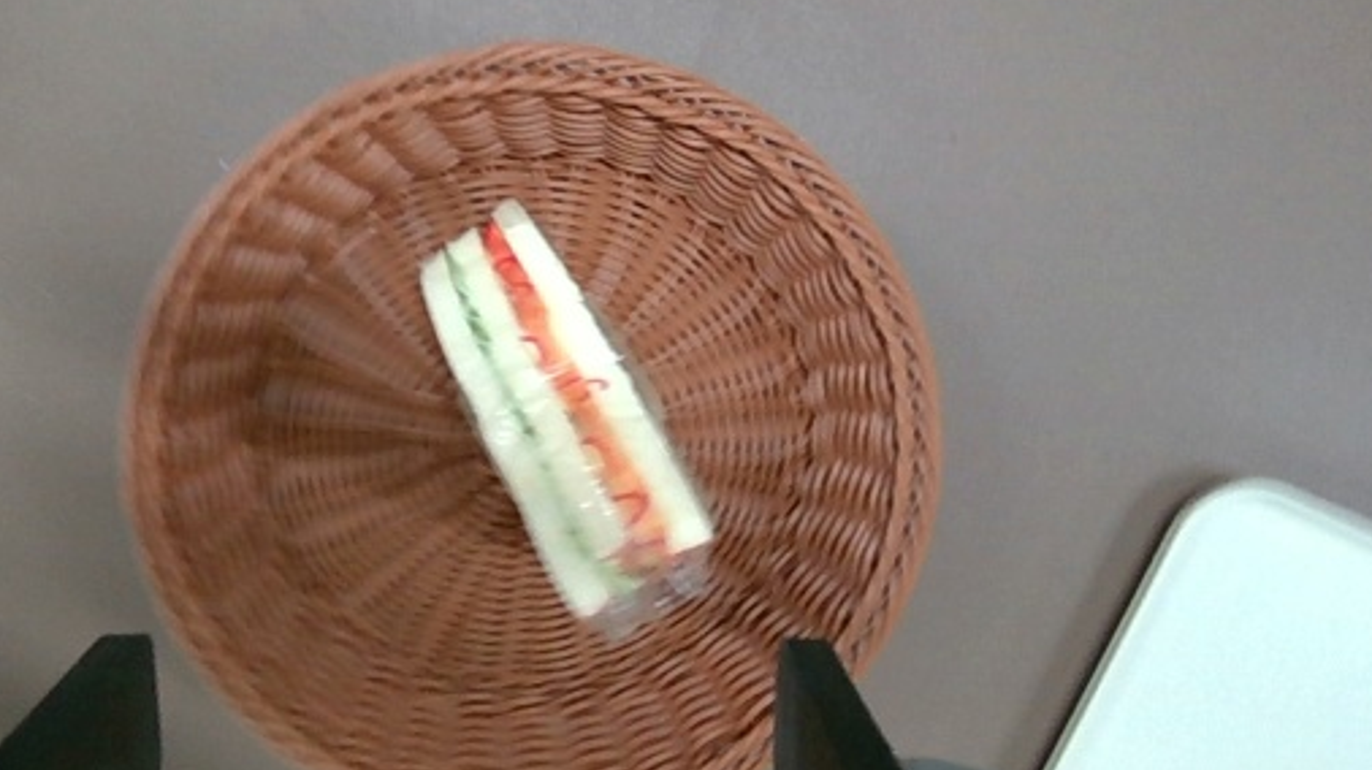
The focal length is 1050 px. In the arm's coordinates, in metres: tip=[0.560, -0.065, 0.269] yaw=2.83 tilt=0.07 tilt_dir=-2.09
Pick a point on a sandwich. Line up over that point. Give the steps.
Sandwich: pixel (565, 408)
Where the gripper would land: (503, 433)
Offset right in the picture ~ 0.021 m
Offset up in the picture ~ 0.008 m
Picture right, in the arm's axes = (cos(yaw), sin(yaw)) = (cos(2.83), sin(2.83)) = (-0.952, 0.307)
Picture up, in the arm's axes = (-sin(yaw), cos(yaw)) = (-0.307, -0.952)
Move = offset right * picture right + offset up * picture up = 0.021 * (-0.952, 0.307) + 0.008 * (-0.307, -0.952) = (-0.022, -0.001) m
Target = tip + move = (0.560, -0.065) + (-0.022, -0.001) = (0.538, -0.066) m
Distance to move = sqrt((-0.022)**2 + (-0.001)**2) = 0.022 m
Lined up to begin with (within 0.02 m)? 0.022 >= 0.02, so no
